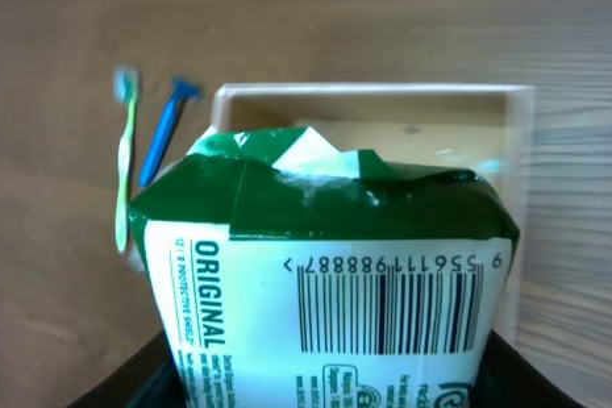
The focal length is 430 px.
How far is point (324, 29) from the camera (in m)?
0.374
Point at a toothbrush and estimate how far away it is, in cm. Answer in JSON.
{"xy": [127, 78], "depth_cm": 47.1}
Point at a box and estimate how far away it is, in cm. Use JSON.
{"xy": [457, 125], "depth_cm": 31.5}
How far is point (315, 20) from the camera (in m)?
0.378
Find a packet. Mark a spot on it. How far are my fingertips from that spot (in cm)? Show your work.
Where the fingertips would meet: at (325, 326), depth: about 9.5 cm
Packet: at (325, 254), depth: about 5.7 cm
Ahead = object depth - fingertip depth = 5.7 - 9.5 = -3.8 cm
Right of the fingertips: about 0.0 cm
Down from the fingertips: about -2.3 cm
Distance = sqrt(ahead^2 + right^2 + down^2) = sqrt((-3.8)^2 + 0.0^2 + (-2.3)^2) = 4.4 cm
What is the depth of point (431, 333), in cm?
6.1
